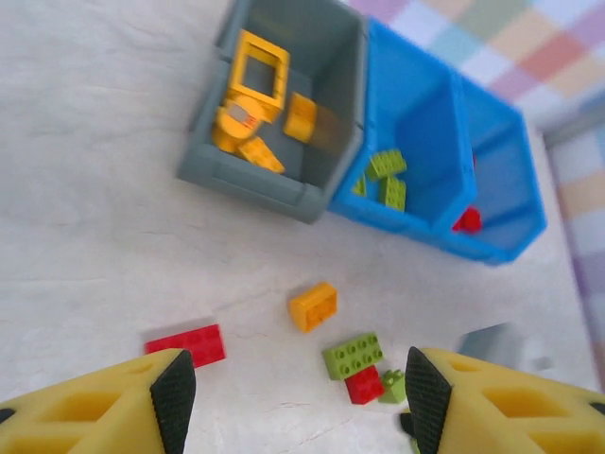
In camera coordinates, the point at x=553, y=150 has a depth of 88.0 cm.
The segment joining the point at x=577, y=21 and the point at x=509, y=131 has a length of 25.4 cm.
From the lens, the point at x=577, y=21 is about 62.8 cm away.
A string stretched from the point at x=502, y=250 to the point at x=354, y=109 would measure 30.8 cm.
